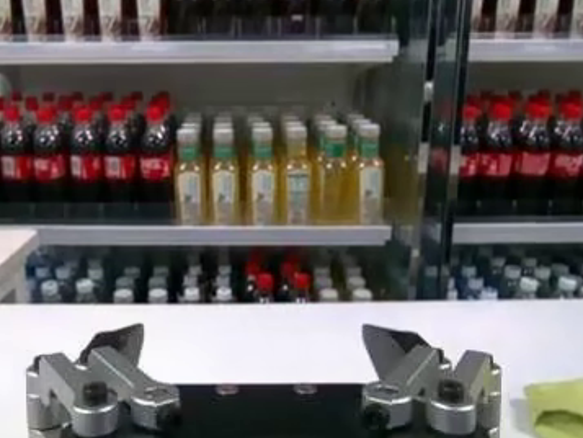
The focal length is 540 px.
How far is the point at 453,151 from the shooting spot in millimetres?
981

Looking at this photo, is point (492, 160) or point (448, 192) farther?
point (492, 160)

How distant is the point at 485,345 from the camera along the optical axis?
0.519m

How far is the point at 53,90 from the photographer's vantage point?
126.6cm

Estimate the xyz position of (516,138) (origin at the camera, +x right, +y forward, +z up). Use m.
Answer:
(0.444, 1.134, 0.162)

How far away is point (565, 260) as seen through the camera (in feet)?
4.496

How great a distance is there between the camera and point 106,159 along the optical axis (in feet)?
3.330

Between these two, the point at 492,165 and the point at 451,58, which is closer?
the point at 451,58

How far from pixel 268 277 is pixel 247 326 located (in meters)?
0.589

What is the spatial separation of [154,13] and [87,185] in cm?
35.5

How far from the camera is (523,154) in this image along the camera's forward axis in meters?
1.131

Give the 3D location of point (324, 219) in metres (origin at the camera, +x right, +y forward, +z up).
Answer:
(0.062, 1.110, -0.001)

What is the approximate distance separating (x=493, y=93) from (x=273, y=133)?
567 mm

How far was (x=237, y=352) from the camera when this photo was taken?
48.4 cm

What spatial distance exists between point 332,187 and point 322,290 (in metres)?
0.224

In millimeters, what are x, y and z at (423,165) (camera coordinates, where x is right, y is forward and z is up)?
(230, 992, 95)

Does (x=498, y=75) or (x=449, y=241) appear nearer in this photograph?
(x=449, y=241)

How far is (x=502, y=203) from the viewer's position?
3.796 ft

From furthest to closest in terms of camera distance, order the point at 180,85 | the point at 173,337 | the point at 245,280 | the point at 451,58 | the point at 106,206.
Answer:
the point at 180,85 → the point at 245,280 → the point at 106,206 → the point at 451,58 → the point at 173,337

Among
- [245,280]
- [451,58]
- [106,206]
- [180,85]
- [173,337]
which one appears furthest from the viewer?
[180,85]

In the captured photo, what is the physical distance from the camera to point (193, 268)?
4.015 feet

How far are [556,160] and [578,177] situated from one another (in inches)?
2.52

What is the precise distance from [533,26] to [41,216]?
40.95 inches
